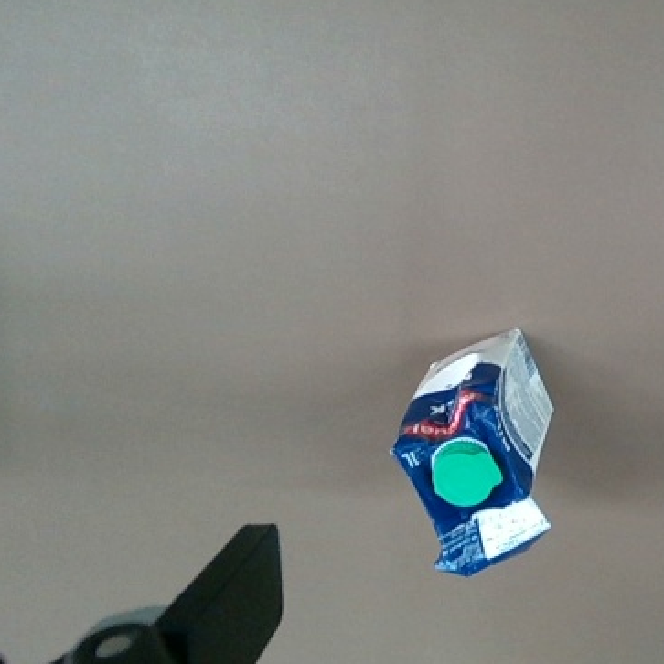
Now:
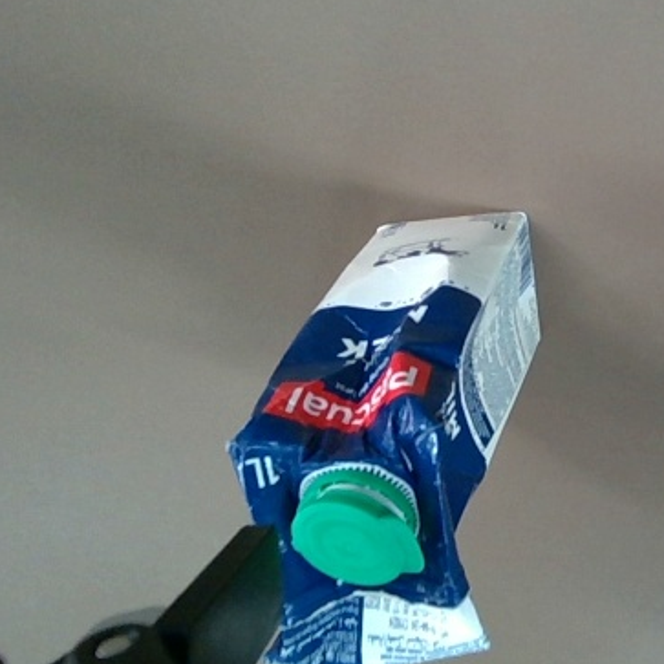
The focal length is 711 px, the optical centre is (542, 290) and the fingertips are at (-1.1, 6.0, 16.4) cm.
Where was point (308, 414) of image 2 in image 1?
[424, 433]
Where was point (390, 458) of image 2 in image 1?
[472, 432]
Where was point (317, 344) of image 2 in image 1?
[418, 411]
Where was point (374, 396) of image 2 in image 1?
[455, 417]
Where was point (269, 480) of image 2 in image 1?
[415, 463]
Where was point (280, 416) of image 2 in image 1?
[412, 434]
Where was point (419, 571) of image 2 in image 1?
[502, 481]
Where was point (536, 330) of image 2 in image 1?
[549, 403]
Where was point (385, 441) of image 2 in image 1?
[467, 426]
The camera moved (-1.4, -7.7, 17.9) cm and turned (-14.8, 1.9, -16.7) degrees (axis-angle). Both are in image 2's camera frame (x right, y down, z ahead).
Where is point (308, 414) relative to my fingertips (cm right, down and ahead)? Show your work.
Same point in image 1: (424, 433)
Lens distortion: small
Without the rotation = (424, 433) rotated by (14.8, -1.9, 16.7) degrees = (392, 207)
Disparity in y = 207 - 414 = -207 px
Pixels from centre = 207 - 290 = -83 px
Depth = (focal length · move down - pixels from centre · move ahead) / disparity = (711 · (-7.7) - (-83) · 17.9) / (-207) = (-5474.7 - (-1485.7)) / (-207) = -3989 / (-207) = 19.3 cm
Right of the camera = (x - centre x) · depth / focal length = (308 - 542) · 19.3 / 711 = -6.4 cm
Down from the camera = (y - centre y) · depth / focal length = (414 - 290) · 19.3 / 711 = 3.4 cm
Offset = (right, down, depth) - fingertips = (-6.4, 3.4, 19.3) - (-1.1, 6.0, 16.4) = (-5.3, -2.6, 2.9) cm
If I closed now, would that point be between the fingertips? no
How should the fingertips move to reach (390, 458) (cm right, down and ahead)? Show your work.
Same point in image 1: (472, 432)
Lens distortion: small
Without the rotation = (472, 432) rotated by (14.8, -1.9, 16.7) degrees = (438, 220)
Disparity in y = 220 - 458 = -238 px
Pixels from centre = 220 - 290 = -70 px
Depth = (focal length · move down - pixels from centre · move ahead) / disparity = (711 · (-7.7) - (-70) · 17.9) / (-238) = (-5474.7 - (-1253)) / (-238) = -4221.7 / (-238) = 17.7 cm
Right of the camera = (x - centre x) · depth / focal length = (390 - 542) · 17.7 / 711 = -3.8 cm
Down from the camera = (y - centre y) · depth / focal length = (458 - 290) · 17.7 / 711 = 4.2 cm
Offset = (right, down, depth) - fingertips = (-3.8, 4.2, 17.7) - (-1.1, 6.0, 16.4) = (-2.7, -1.8, 1.3) cm
If I closed now, would that point be between the fingertips? no
